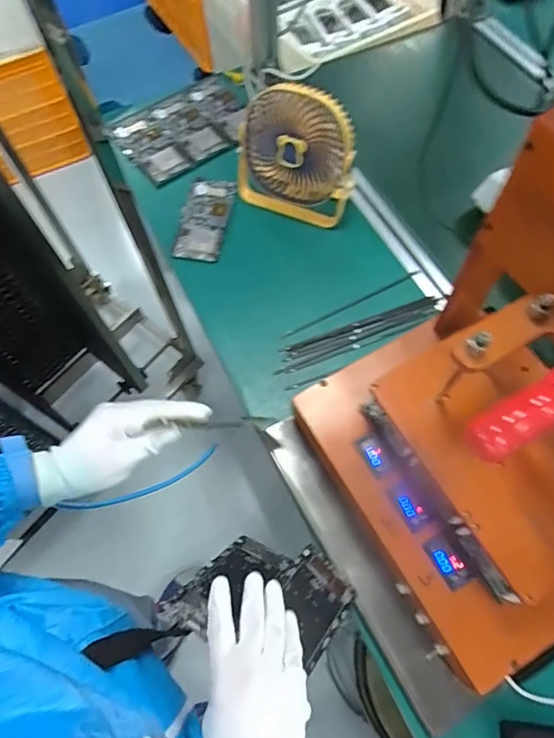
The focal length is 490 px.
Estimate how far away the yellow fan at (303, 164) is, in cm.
68.0
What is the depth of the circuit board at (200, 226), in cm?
72.7
